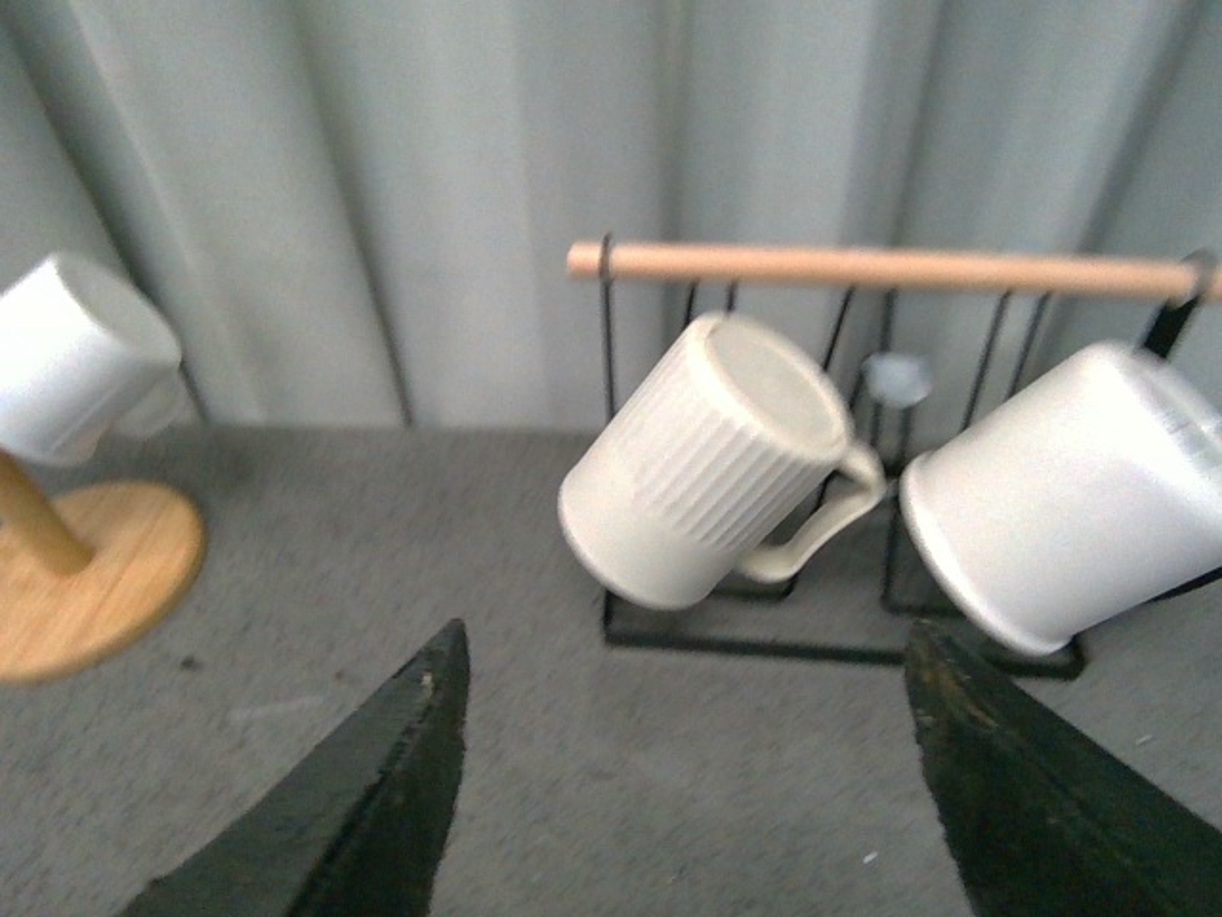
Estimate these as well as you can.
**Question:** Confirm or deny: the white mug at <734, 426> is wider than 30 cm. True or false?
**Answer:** False

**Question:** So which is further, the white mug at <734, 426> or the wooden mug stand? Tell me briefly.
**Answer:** The wooden mug stand, by depth.

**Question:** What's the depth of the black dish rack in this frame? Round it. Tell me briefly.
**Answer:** 38 cm, roughly.

